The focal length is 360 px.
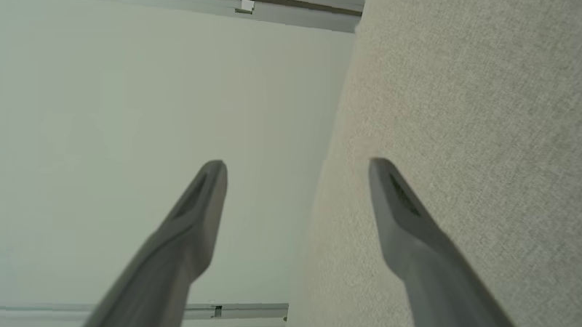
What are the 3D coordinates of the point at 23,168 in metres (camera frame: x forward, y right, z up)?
(0.884, -0.671, -0.013)

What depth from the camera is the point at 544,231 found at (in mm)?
163

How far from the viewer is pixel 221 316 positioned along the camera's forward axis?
1.244m

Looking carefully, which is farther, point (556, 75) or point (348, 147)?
point (348, 147)

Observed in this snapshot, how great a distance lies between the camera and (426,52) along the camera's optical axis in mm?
254

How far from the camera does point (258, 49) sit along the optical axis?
0.782 m

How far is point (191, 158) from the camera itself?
0.923 m

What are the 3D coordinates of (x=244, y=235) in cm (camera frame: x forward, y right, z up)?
(109.3, -14.0, -21.5)

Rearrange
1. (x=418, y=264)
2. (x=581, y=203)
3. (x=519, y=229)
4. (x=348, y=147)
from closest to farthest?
1. (x=418, y=264)
2. (x=581, y=203)
3. (x=519, y=229)
4. (x=348, y=147)

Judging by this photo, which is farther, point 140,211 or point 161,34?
point 140,211

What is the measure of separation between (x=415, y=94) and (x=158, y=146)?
29.82 inches

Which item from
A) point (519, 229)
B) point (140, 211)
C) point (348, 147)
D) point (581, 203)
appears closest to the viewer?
point (581, 203)

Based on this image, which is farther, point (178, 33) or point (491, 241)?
point (178, 33)

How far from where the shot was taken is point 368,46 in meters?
0.371

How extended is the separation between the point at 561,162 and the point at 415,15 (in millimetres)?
164

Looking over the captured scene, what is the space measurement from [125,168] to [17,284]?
59.5 cm

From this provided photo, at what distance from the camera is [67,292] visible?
3.795 ft

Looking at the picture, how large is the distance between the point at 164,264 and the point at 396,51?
0.277m

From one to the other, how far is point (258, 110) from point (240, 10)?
0.236m

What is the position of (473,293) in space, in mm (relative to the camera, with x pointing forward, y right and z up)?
(68, 34, -24)

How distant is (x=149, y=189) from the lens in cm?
96.5

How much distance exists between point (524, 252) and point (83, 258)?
3.913ft

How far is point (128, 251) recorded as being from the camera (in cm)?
108.5
